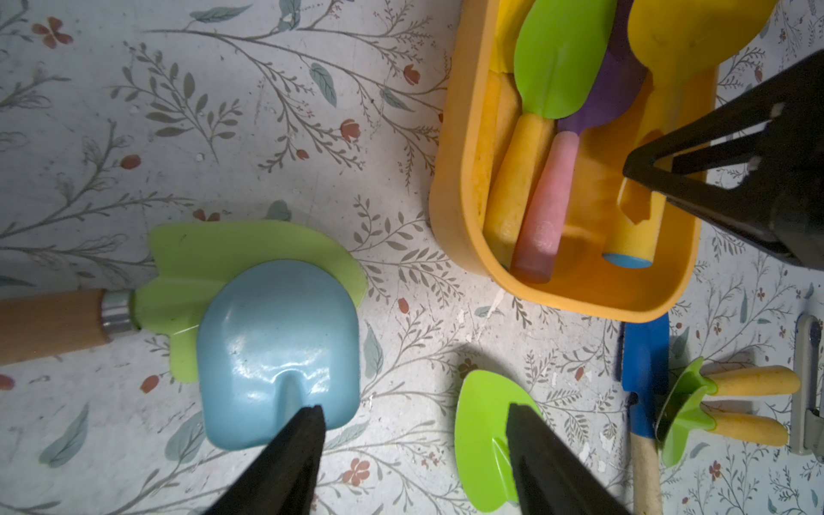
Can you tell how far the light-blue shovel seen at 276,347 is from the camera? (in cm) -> 14.4
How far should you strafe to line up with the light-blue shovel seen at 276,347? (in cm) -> 6.7 to the left
